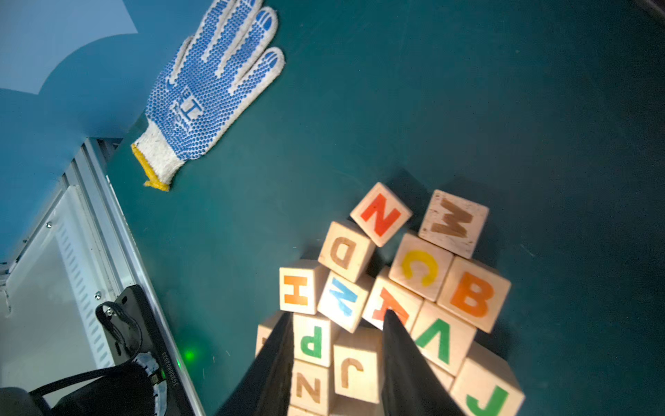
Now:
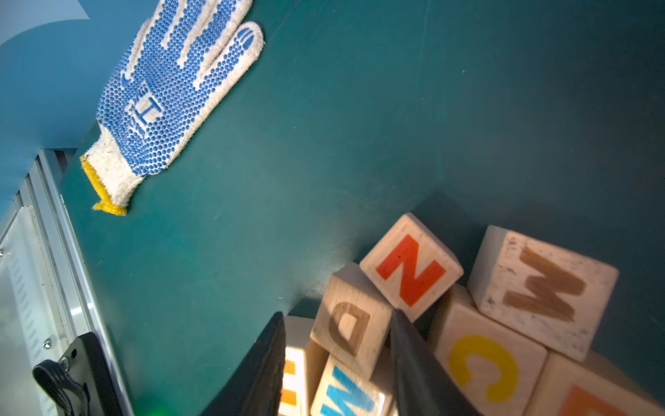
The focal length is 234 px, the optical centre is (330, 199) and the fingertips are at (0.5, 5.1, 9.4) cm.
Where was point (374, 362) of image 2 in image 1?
[358, 271]
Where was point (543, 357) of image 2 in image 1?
[451, 258]
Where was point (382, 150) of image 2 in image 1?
[368, 143]
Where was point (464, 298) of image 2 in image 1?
[411, 231]
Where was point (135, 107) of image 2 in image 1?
[180, 107]
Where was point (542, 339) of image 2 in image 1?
[450, 248]
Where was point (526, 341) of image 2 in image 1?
[442, 250]
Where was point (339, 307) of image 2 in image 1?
[337, 240]
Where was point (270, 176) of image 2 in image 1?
[287, 161]
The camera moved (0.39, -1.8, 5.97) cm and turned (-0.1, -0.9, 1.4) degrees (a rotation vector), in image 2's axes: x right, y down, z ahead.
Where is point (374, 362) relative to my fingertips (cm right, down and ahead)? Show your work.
Match in image 1: (358, 271)
Lens distortion: small
Without the rotation = (358, 271) rotated by (0.1, 0.9, -1.4) degrees = (363, 270)
Shift in y = 270 - 362 = -92 px
Pixels from centre = 270 - 199 = 71 px
Depth = (focal length * move down - pixels from centre * move ahead) / shift = (234 * (-1.8) - 71 * 5.97) / (-92) = (-421.2 - 423.87) / (-92) = -845.07 / (-92) = 9.2 cm
Right of the camera ~ 1.7 cm
Down from the camera ~ 6.0 cm
Offset = (right, down, depth) - fingertips = (1.7, 6.0, 9.2) - (0.5, 5.1, 9.4) = (1.2, 0.9, -0.2) cm
Would the fingertips close on that exact spot? yes
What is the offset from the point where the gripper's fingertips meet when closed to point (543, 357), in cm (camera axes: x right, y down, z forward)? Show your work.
Match in image 1: (451, 258)
Lens distortion: small
Without the rotation = (451, 258) rotated by (0.1, 0.9, -1.4) degrees = (457, 255)
Shift in y = 255 - 357 = -102 px
Pixels from centre = 255 - 199 = 56 px
Depth = (focal length * move down - pixels from centre * move ahead) / shift = (234 * (-1.8) - 56 * 5.97) / (-102) = (-421.2 - 334.32) / (-102) = -755.52 / (-102) = 7.4 cm
Right of the camera ~ 6.8 cm
Down from the camera ~ 4.7 cm
Offset = (right, down, depth) - fingertips = (6.8, 4.7, 7.4) - (0.5, 5.1, 9.4) = (6.3, -0.4, -2.0) cm
Would the fingertips close on that exact spot? no
